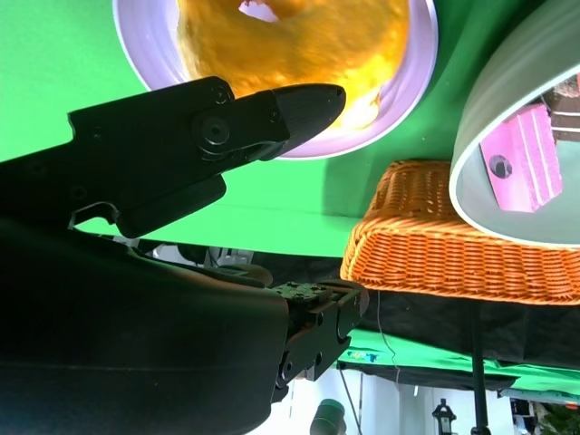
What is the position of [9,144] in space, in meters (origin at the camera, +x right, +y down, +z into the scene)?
(-0.299, -0.075, 0.358)

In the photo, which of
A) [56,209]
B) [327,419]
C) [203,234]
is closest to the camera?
[56,209]

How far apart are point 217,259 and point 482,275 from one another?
0.74 m

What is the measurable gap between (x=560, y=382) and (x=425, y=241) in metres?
0.93

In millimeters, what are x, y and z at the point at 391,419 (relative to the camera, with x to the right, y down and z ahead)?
(460, 990, 1689)

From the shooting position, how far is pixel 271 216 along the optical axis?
0.46 meters

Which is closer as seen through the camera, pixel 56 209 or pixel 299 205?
pixel 56 209

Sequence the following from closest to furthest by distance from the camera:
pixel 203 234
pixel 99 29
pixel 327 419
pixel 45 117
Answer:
pixel 99 29, pixel 45 117, pixel 203 234, pixel 327 419

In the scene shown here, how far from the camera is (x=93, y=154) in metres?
0.07

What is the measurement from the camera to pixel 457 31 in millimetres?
210

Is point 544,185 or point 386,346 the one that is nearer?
point 544,185

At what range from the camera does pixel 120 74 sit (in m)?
0.27

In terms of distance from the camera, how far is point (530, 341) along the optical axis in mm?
882

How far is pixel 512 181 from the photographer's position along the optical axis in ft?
0.80

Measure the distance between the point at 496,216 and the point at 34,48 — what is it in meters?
0.36

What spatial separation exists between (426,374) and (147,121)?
1.26 m

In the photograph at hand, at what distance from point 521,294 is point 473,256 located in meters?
0.07

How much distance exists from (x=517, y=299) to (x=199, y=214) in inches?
16.11

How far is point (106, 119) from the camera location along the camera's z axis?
0.226 ft

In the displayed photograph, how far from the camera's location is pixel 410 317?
36.33 inches

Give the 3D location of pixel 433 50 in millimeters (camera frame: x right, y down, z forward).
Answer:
(79, -97, 201)

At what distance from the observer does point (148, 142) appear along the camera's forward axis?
74 mm

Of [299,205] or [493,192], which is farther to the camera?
[299,205]
